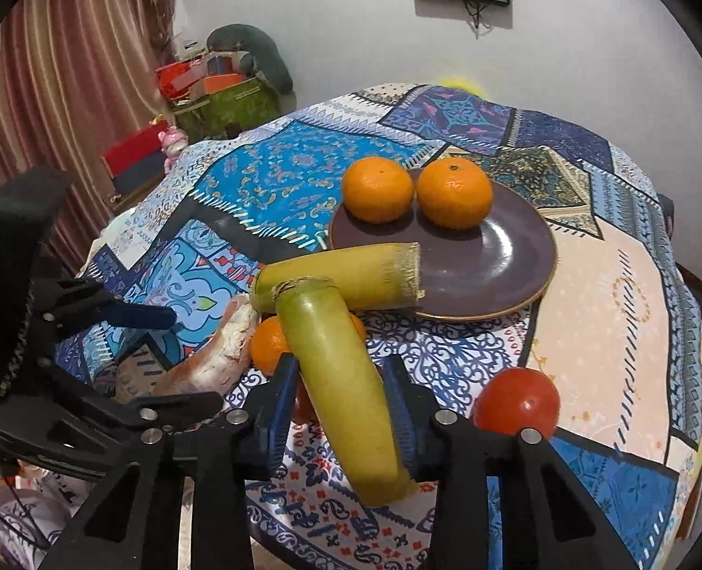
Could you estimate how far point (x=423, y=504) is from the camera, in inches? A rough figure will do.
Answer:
4
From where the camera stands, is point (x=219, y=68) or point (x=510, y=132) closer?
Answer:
point (x=510, y=132)
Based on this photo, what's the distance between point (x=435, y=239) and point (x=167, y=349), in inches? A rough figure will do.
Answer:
9
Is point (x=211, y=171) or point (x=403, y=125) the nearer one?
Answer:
point (x=211, y=171)
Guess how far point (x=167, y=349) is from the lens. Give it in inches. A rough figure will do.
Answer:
7
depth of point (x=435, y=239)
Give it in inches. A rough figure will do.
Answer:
9
